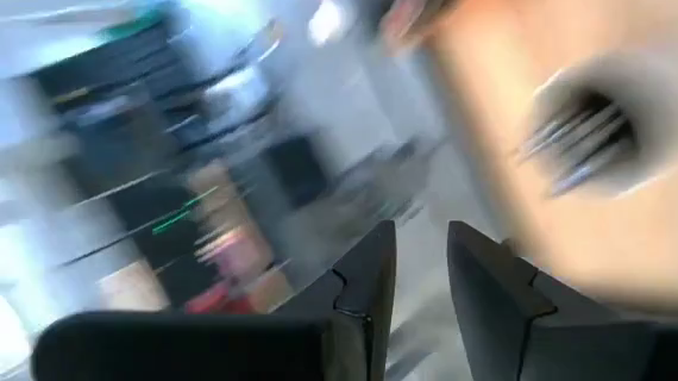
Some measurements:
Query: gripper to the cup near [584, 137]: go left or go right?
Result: right
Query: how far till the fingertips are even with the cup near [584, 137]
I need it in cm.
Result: 16.5
